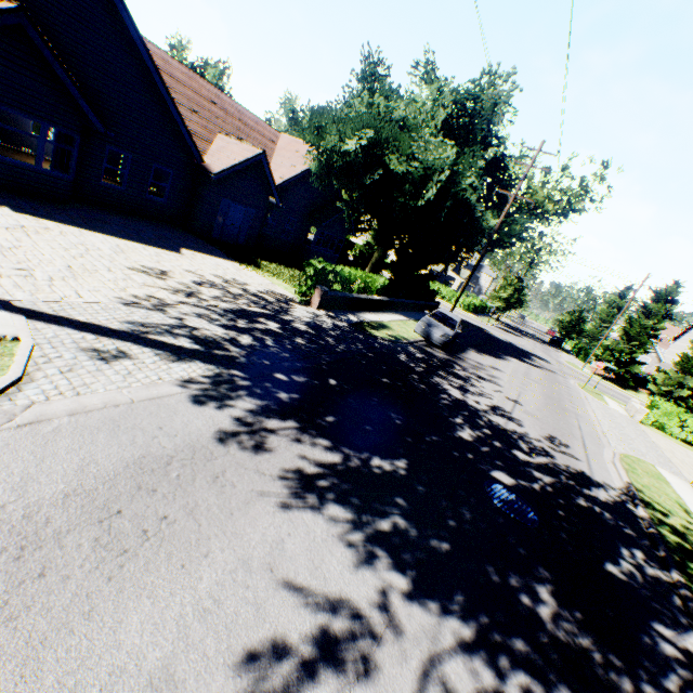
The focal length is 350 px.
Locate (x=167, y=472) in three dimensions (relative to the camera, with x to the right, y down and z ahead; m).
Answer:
(-2.24, 1.58, 4.34)

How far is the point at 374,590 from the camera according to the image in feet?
13.3

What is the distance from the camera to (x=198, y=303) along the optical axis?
9883 millimetres

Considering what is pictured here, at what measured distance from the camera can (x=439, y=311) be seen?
19.1 m

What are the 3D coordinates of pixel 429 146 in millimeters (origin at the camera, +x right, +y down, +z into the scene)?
(4273, -10306, 17875)

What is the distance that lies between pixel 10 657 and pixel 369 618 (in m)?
3.02

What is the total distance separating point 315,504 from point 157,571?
2.09m

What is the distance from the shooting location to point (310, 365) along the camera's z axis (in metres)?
9.12

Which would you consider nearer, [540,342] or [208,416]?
[208,416]

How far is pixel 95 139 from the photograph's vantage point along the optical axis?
14094 mm

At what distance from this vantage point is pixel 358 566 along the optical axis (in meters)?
4.26

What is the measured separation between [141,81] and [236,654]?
19259 millimetres

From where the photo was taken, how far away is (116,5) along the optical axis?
12375 mm

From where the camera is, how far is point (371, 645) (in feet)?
11.5

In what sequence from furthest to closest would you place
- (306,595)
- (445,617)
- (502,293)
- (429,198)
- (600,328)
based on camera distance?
(600,328) → (502,293) → (429,198) → (445,617) → (306,595)

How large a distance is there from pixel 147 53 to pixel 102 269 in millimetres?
10517

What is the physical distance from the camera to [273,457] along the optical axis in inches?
212

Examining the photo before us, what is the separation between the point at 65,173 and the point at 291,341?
38.5 feet

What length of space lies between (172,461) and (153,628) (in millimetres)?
1946

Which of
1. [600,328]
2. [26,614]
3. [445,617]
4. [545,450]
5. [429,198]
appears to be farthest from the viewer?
[600,328]

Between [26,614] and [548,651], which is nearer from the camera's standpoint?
[26,614]

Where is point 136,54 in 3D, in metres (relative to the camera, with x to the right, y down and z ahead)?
(-8.34, -11.62, 13.80)

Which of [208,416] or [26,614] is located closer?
[26,614]
